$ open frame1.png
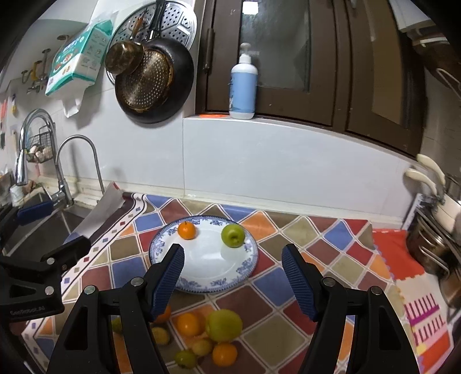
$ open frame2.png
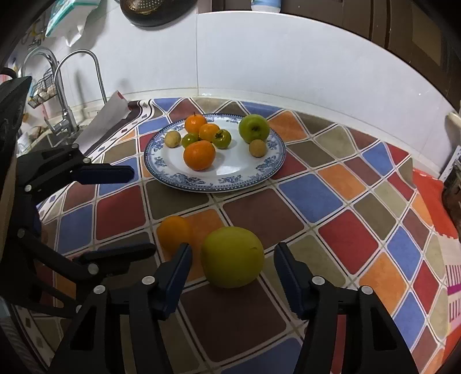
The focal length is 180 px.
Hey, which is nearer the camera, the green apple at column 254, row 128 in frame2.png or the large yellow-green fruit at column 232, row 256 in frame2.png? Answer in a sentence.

Of the green apple at column 254, row 128 in frame2.png and the large yellow-green fruit at column 232, row 256 in frame2.png, the camera is closer to the large yellow-green fruit.

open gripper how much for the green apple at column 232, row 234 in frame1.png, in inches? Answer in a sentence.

The estimated width of the green apple at column 232, row 234 in frame1.png is 2.0 in.

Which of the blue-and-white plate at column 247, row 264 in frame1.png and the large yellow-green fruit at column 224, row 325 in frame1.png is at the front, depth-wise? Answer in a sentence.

Looking at the blue-and-white plate at column 247, row 264 in frame1.png and the large yellow-green fruit at column 224, row 325 in frame1.png, what sits nearer the lens is the large yellow-green fruit.

